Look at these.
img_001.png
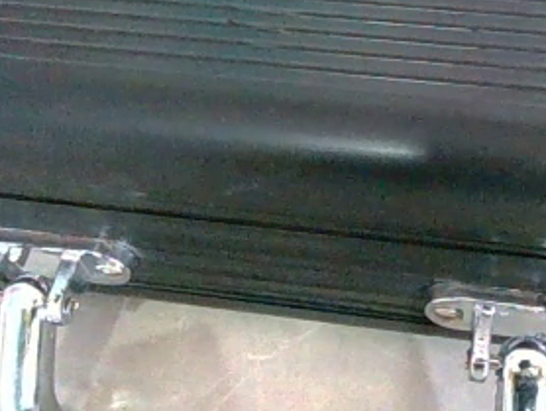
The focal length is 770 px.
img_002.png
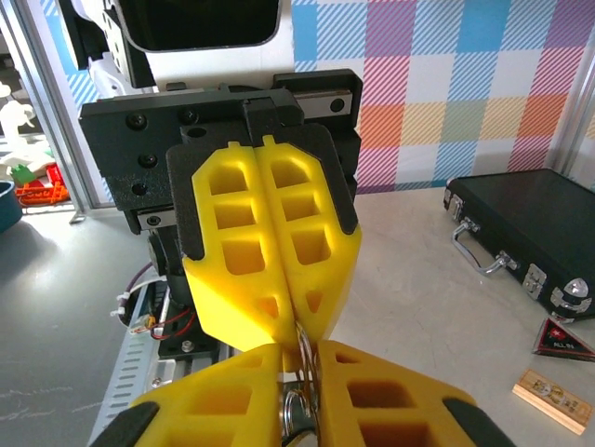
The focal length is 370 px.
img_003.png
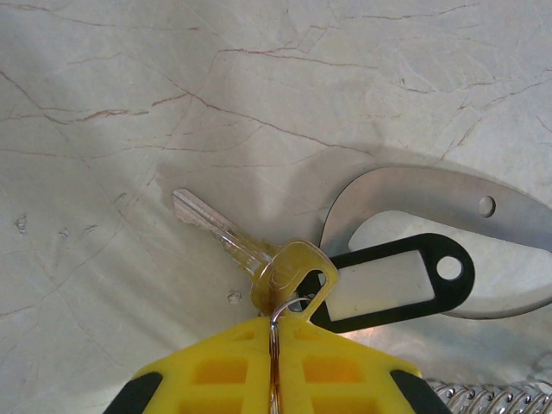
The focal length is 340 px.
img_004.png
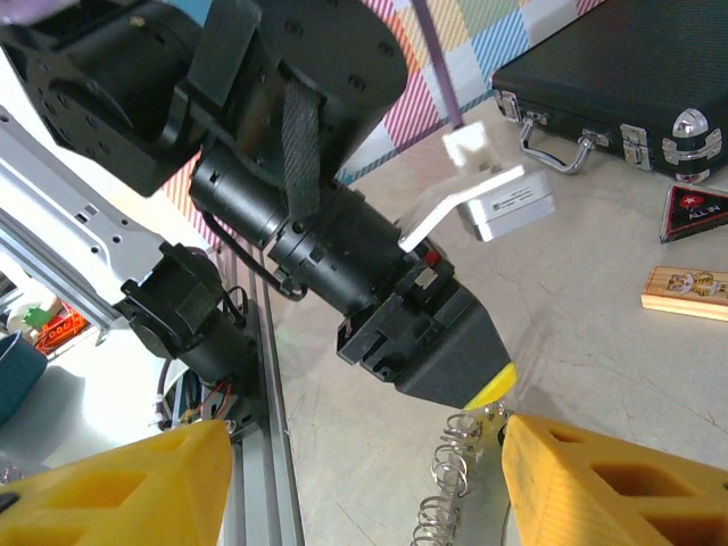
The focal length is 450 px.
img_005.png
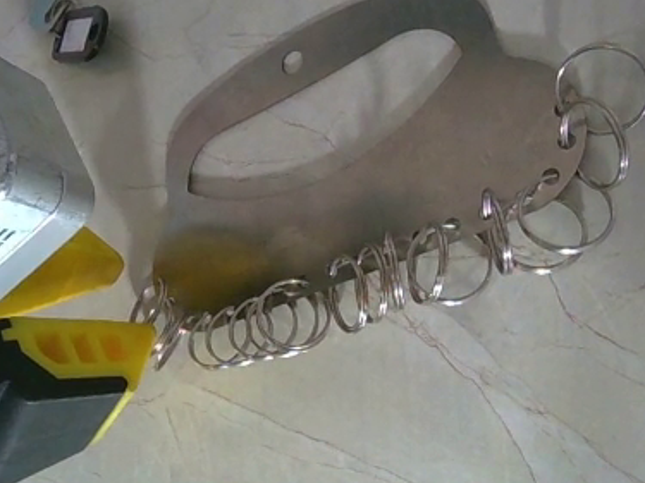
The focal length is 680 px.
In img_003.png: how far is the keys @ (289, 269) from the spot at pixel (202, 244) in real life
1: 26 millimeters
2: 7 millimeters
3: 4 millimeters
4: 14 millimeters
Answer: 1
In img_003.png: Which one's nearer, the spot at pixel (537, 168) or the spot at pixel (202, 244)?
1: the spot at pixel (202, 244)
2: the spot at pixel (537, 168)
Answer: 1
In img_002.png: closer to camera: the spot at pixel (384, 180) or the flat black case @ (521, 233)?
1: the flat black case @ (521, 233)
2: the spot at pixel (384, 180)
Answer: 1
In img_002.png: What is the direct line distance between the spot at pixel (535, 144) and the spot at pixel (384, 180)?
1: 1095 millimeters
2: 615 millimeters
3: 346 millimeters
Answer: 3
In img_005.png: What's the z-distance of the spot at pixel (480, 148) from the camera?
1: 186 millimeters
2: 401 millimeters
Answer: 1
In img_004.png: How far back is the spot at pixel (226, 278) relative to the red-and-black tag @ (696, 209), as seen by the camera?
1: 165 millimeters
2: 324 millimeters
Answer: 2
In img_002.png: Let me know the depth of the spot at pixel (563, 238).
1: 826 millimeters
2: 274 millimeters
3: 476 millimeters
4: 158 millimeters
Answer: 3
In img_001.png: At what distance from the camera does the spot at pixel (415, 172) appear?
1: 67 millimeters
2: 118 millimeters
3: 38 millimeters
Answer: 2
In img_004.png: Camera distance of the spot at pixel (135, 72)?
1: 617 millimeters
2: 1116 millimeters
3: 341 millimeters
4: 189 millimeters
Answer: 4
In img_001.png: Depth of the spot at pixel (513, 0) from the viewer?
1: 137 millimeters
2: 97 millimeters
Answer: 1
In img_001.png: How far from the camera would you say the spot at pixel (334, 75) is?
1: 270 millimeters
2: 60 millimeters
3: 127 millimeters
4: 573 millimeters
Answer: 3
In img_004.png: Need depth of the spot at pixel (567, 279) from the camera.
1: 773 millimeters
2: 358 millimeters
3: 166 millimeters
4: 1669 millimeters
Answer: 2
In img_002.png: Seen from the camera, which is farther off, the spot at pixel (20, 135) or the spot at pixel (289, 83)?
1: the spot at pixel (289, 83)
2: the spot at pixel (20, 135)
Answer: 2
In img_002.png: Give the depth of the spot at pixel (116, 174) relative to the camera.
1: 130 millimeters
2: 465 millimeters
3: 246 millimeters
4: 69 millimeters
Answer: 1
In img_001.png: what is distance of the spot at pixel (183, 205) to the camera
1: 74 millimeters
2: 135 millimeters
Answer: 2
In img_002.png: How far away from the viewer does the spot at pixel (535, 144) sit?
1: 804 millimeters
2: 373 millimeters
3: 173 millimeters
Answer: 1
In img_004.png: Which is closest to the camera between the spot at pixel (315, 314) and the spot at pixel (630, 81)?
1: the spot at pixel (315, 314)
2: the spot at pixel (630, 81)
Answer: 2
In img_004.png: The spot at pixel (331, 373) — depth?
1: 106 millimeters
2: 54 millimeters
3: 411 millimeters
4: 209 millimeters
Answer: 3
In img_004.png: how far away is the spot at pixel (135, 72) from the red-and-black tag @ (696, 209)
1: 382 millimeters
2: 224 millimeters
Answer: 1
